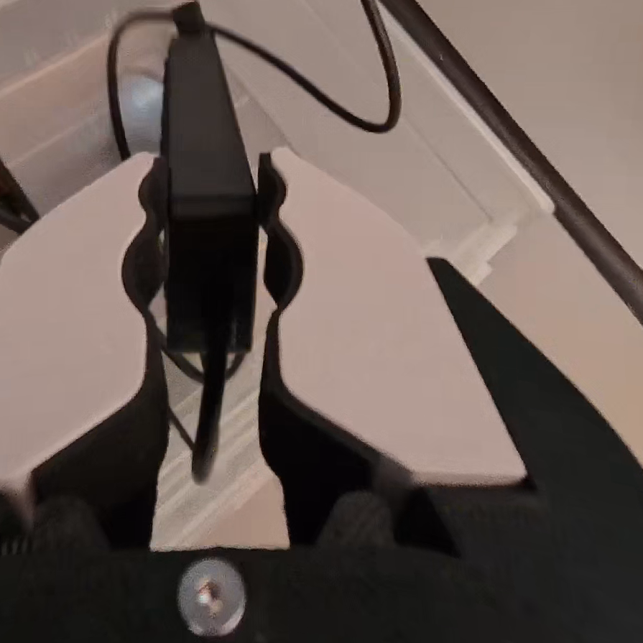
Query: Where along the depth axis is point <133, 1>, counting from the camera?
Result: approximately 260 mm
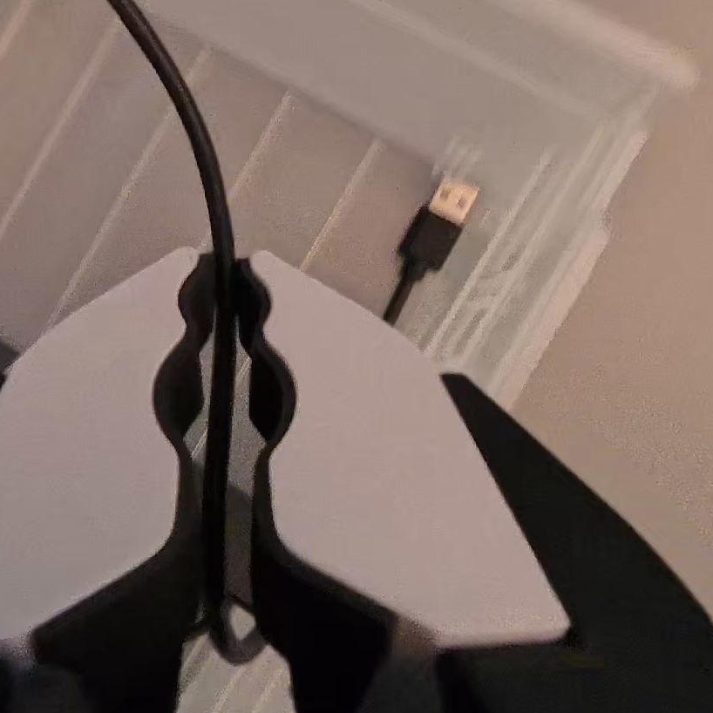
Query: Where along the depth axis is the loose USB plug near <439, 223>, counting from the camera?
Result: approximately 226 mm
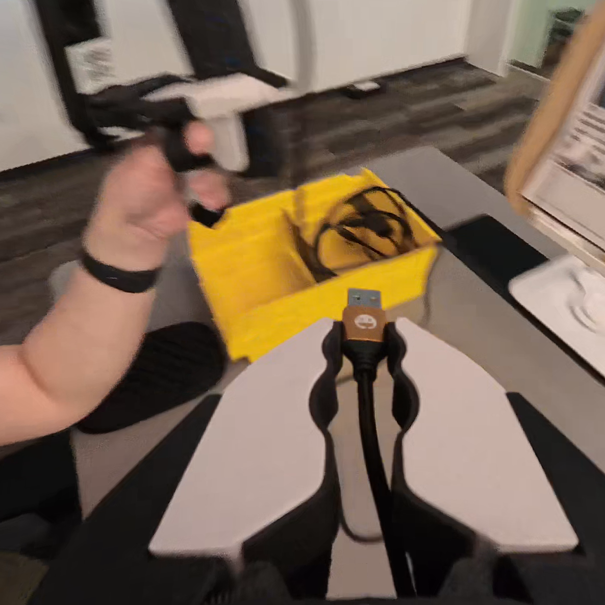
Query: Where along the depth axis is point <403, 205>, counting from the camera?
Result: approximately 579 mm
